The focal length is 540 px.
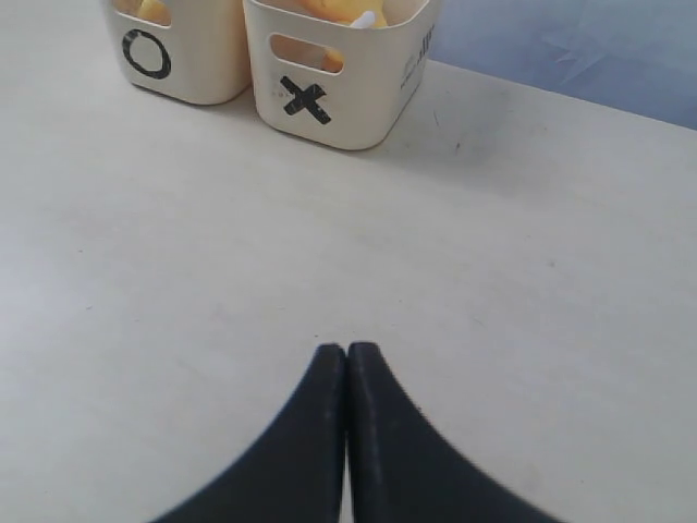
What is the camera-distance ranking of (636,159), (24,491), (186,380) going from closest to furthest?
(24,491)
(186,380)
(636,159)

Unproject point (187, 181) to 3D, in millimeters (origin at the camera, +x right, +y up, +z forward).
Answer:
(-157, 57, 533)

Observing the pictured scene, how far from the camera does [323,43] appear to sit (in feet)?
1.604

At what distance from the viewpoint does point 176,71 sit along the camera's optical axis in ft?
1.932

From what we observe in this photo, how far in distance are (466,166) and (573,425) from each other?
29.2 cm

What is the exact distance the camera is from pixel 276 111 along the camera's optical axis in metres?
0.577

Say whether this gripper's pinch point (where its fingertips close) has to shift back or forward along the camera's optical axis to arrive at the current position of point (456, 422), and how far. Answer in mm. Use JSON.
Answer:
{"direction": "forward", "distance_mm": 254}

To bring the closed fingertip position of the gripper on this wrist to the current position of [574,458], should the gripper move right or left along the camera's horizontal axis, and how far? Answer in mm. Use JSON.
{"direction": "right", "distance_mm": 152}

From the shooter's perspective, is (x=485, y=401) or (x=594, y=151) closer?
(x=485, y=401)

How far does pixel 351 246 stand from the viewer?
1.592ft

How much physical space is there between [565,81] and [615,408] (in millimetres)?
555

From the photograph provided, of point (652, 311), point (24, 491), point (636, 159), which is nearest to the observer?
point (24, 491)

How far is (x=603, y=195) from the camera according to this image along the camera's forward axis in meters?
0.560

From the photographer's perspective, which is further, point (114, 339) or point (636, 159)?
point (636, 159)

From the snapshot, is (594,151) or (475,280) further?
(594,151)

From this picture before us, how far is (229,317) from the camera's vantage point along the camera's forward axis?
0.423m

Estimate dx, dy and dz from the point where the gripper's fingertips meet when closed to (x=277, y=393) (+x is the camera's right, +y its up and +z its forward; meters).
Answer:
(-0.049, -0.078, 0.259)

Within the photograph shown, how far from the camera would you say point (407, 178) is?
0.559 m

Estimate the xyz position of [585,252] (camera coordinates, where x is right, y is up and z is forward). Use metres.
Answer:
(0.220, -0.013, 0.499)

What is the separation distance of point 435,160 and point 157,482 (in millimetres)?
404

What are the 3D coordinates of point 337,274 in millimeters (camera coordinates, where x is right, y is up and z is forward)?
(-8, -31, 461)

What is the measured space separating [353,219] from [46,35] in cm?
51.7

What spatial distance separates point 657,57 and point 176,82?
615 mm

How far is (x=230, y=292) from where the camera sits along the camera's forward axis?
0.440 m

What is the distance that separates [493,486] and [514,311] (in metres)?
0.399

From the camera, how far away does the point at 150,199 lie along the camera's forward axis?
1.677 ft

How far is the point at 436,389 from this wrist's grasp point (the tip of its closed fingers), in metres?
0.289
